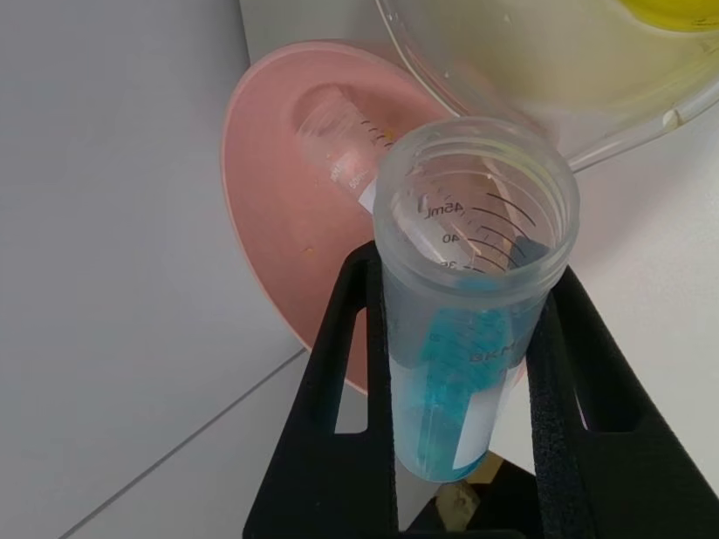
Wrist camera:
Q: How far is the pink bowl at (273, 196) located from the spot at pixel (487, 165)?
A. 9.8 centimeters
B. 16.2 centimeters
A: B
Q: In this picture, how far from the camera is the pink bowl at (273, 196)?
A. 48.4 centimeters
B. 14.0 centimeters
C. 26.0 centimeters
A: C
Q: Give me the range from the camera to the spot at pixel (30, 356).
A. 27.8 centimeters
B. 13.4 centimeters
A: A
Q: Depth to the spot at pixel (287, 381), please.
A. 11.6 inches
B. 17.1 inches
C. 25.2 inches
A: B
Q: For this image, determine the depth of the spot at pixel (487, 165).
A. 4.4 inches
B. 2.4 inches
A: A
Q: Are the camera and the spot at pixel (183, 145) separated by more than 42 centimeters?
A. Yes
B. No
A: B
